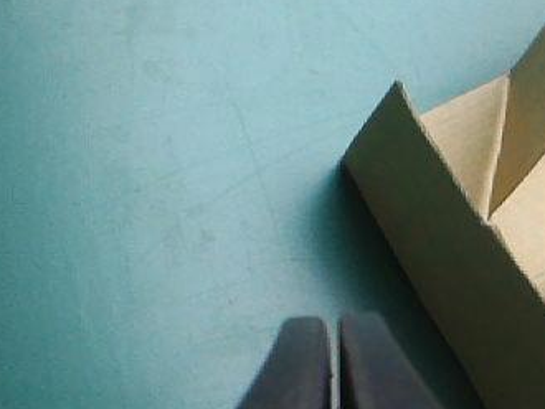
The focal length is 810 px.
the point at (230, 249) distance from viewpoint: 36.9 centimeters
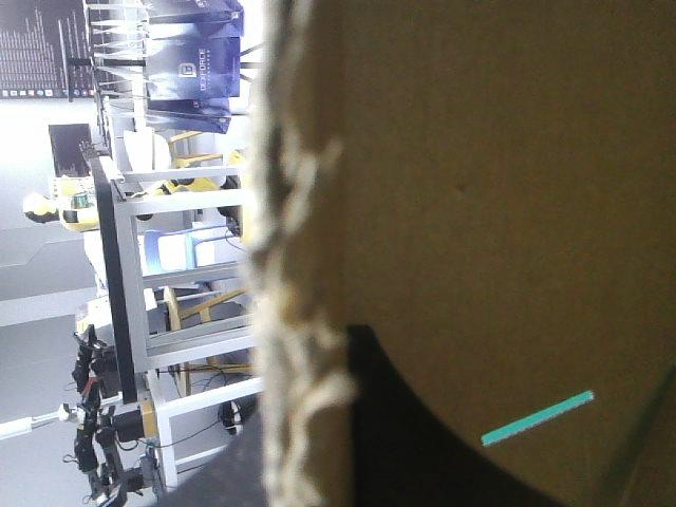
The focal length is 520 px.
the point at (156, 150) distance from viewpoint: 365.7 centimeters
